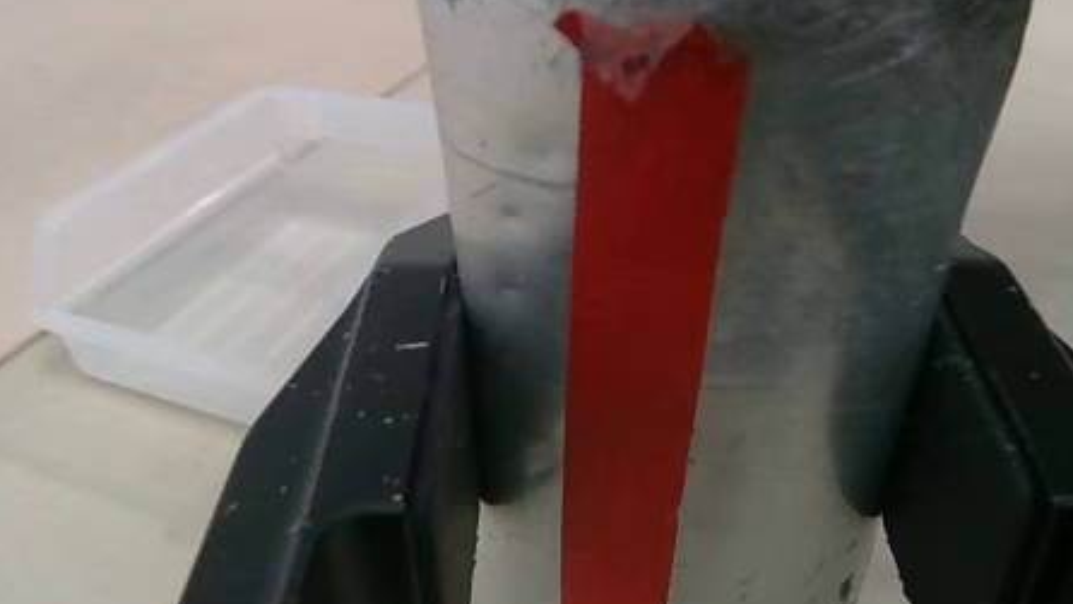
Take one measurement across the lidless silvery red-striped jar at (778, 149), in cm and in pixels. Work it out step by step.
True size ≈ 3.8 cm
Edges: (448, 180), (990, 130)
Size in pixels = sqrt((990 - 448)^2 + (180 - 130)^2) = 544 px
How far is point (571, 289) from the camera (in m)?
0.066
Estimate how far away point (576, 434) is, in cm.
7.1
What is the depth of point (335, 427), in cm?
6.4
